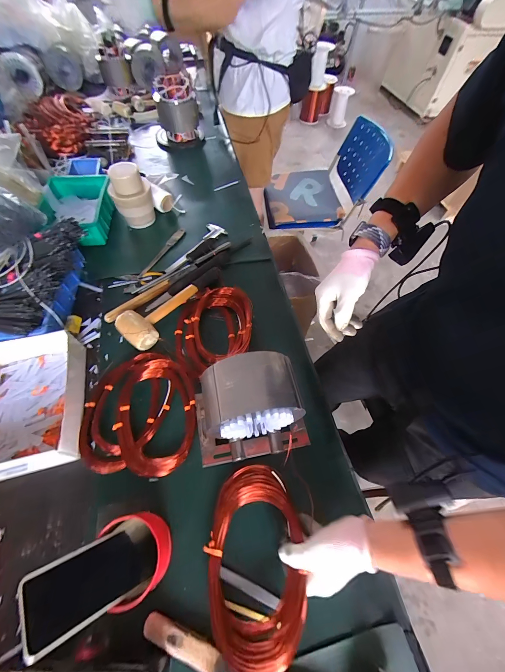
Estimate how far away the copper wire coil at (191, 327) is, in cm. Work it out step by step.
Endpoints: (199, 295), (199, 377)
Physical size ≈ 19.3 cm
Size in pixels = 377 - 295 = 82 px
Focal length ≈ 270 px
Distance = focal length * physical size / size in pixels = 270 * 19.3 / 82 = 63.5 cm
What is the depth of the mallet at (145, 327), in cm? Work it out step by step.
Endpoints: (114, 326), (197, 292)
Physical size ≈ 20.9 cm
Size in pixels = sqrt((197 - 114)^2 + (326 - 292)^2) = 90 px
Distance = focal length * physical size / size in pixels = 270 * 20.9 / 90 = 62.7 cm
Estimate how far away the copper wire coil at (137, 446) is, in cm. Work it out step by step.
Endpoints: (164, 355), (142, 476)
Physical size ≈ 24.2 cm
Size in pixels = sqrt((164 - 142)^2 + (476 - 355)^2) = 123 px
Distance = focal length * physical size / size in pixels = 270 * 24.2 / 123 = 53.1 cm
